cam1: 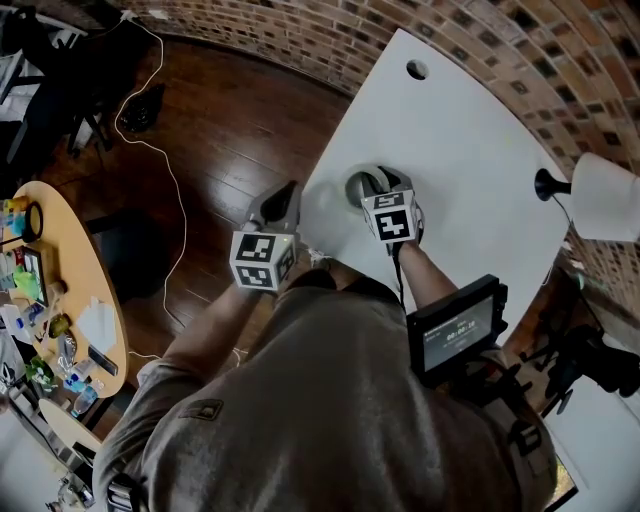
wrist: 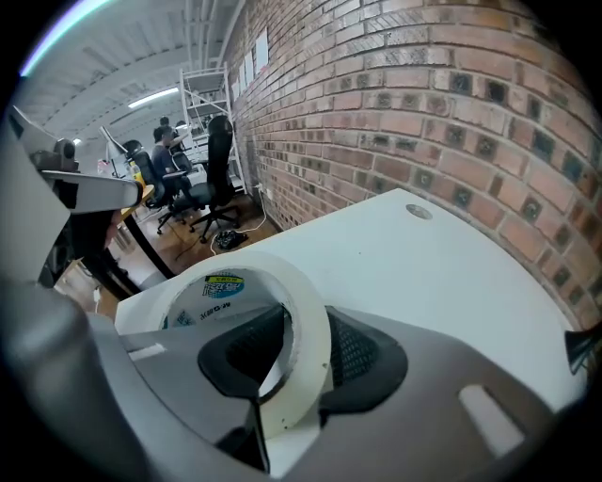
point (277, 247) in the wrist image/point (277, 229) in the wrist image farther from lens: point (277, 229) in the wrist image
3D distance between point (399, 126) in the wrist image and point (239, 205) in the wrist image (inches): 78.0
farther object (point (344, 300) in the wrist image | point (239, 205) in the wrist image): point (239, 205) in the wrist image
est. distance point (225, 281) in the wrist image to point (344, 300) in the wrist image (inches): 4.1
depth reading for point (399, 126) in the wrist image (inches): 10.0
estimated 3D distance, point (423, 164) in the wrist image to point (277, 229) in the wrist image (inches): 50.8
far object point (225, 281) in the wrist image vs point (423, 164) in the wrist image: point (423, 164) in the wrist image
